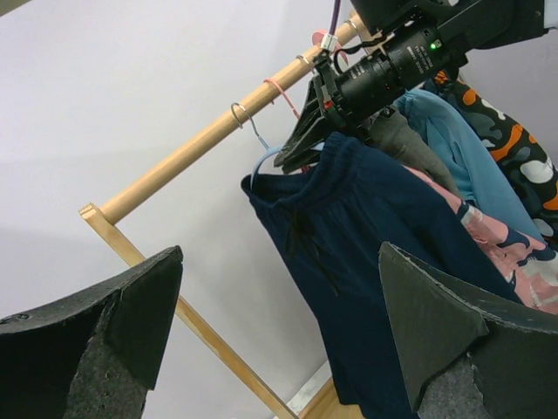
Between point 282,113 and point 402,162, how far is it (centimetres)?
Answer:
about 41.2 cm
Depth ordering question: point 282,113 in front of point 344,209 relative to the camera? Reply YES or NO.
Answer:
NO
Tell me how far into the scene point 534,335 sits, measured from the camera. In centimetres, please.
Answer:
about 5.8 cm
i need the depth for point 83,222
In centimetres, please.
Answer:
about 60.8 cm
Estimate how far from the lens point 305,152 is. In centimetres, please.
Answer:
about 37.0 cm
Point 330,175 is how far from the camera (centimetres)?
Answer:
about 35.1 cm
